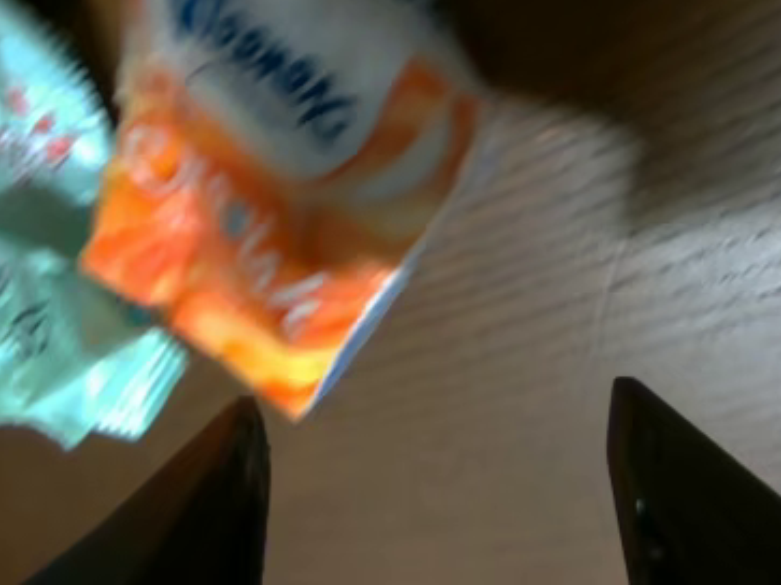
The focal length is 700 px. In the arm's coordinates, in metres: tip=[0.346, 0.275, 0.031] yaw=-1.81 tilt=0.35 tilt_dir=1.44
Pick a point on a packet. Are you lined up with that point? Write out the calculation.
Packet: at (304, 93)
Going straight down, the gripper lands at: (496, 289)
Gap right in the image ~ -0.017 m
Gap up in the image ~ 0.047 m
Image right, in the arm's axes = (cos(yaw), sin(yaw)) = (cos(-1.81), sin(-1.81)) = (-0.237, -0.972)
Image up, in the arm's axes = (-sin(yaw), cos(yaw)) = (0.972, -0.237)
Move = gap right * image right + gap up * image up = -0.017 * (-0.237, -0.972) + 0.047 * (0.972, -0.237) = (0.050, 0.005) m
New position = tip + move = (0.346, 0.275) + (0.050, 0.005) = (0.396, 0.280) m
Length of the move = sqrt(0.050**2 + 0.005**2) = 0.050 m
Lined up (within 0.02 m)? 0.050 >= 0.02, so no
